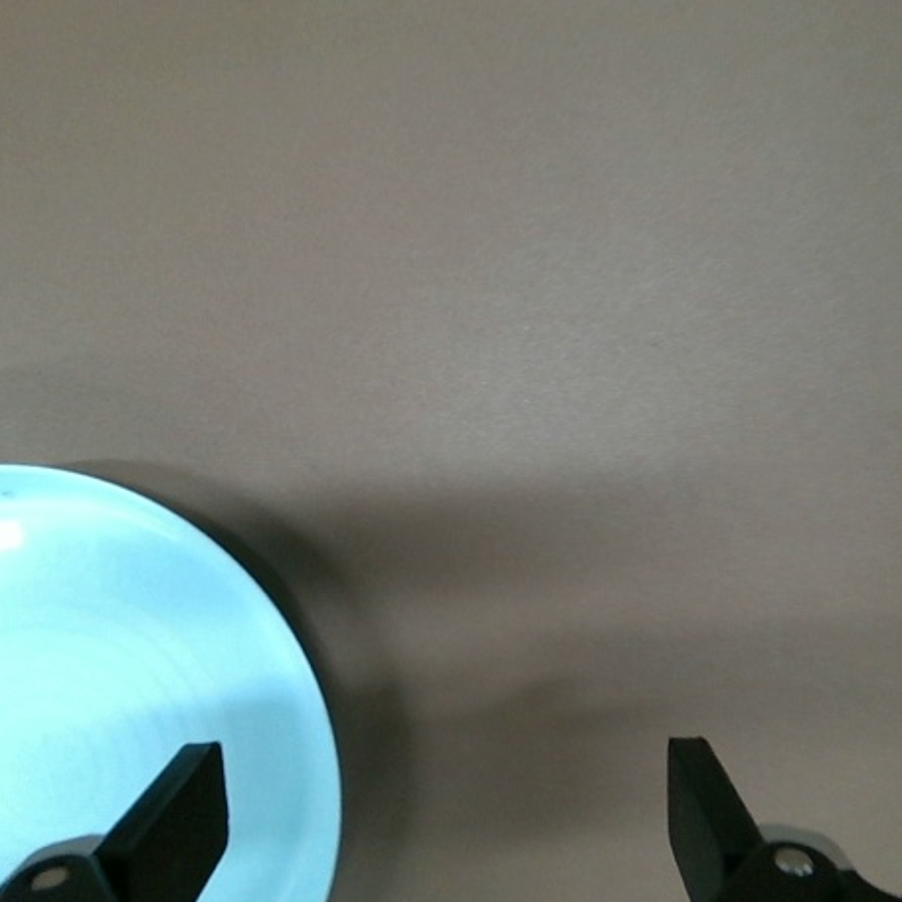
- gripper-frame offset to the plate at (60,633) in inches? Reply in plain English.
- The gripper-frame move from the fingertips to the plate is 4.6in left, 0.3in up and 2.5in forward.
